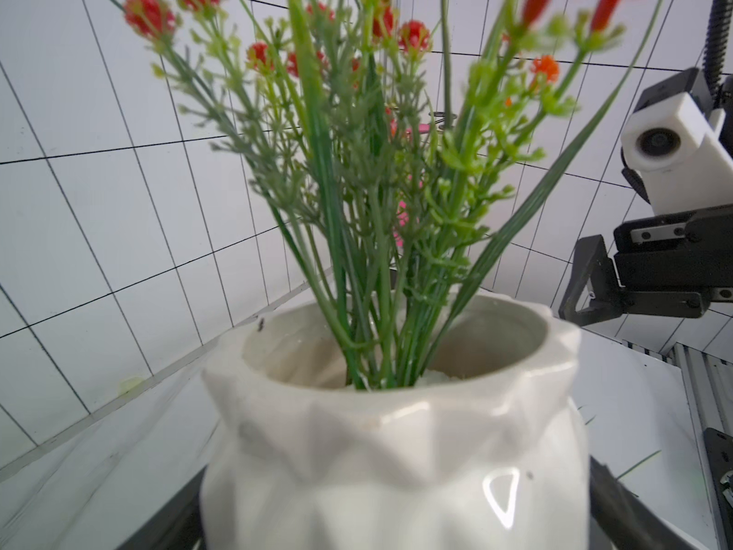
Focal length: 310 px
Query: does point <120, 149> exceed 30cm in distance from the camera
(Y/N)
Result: Y
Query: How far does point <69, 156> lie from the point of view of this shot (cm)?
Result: 36.9cm
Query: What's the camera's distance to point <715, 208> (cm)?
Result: 17.2cm
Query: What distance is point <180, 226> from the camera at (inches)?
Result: 18.9in
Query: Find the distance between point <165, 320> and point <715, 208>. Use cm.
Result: 63.2cm
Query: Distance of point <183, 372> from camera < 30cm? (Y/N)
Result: N
